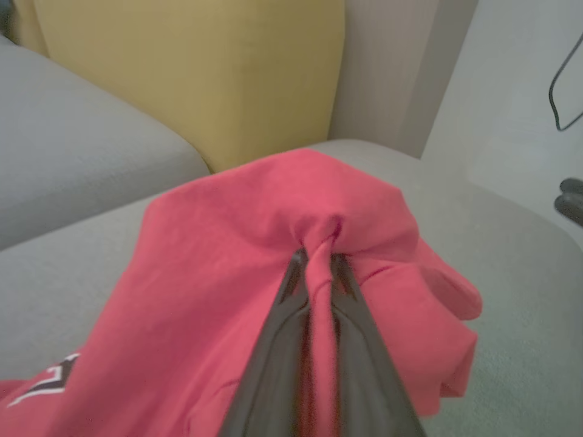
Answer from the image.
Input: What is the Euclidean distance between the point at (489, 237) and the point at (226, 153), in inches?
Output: About 19.6 in.
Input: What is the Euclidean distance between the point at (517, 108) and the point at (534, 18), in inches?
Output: About 7.0 in.
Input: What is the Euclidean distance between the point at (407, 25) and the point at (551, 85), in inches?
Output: About 13.2 in.
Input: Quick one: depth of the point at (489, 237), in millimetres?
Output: 387 mm, roughly.
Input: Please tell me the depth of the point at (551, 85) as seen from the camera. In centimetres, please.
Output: Looks like 58.2 cm.
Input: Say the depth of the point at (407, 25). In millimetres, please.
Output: Somewhere near 591 mm.
